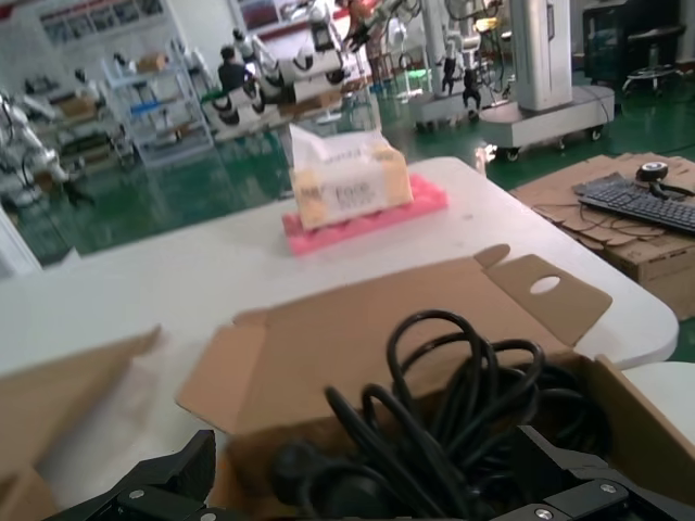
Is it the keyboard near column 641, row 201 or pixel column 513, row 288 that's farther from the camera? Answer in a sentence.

Measured from the camera, the farther of the keyboard near column 641, row 201 and pixel column 513, row 288 is the keyboard near column 641, row 201.

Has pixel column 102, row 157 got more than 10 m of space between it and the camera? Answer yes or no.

No.

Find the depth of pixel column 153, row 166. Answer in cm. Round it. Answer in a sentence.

The range from the camera to pixel column 153, row 166 is 563 cm.

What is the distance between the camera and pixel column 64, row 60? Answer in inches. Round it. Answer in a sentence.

Seen from the camera, pixel column 64, row 60 lies at a depth of 215 in.

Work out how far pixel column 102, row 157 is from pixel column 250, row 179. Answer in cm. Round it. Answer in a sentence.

Pixel column 102, row 157 and pixel column 250, row 179 sit about 298 cm from each other.

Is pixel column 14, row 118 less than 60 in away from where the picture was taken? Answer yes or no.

No.

